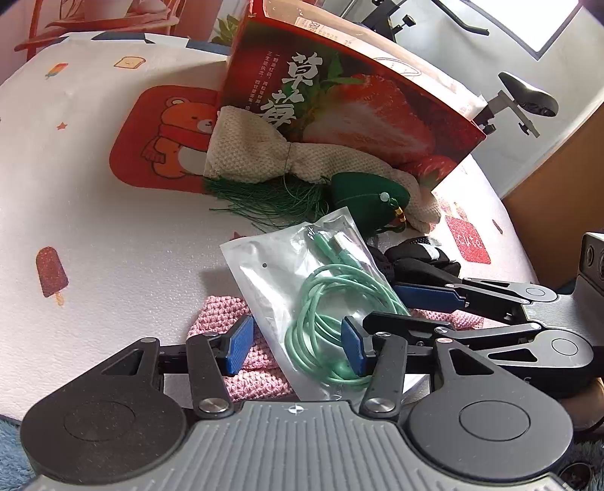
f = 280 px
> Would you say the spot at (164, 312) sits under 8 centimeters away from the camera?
nope
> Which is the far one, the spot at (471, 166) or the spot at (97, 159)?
The spot at (471, 166), it's more distant.
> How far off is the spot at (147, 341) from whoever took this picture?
Somewhere near 9.0 centimeters.
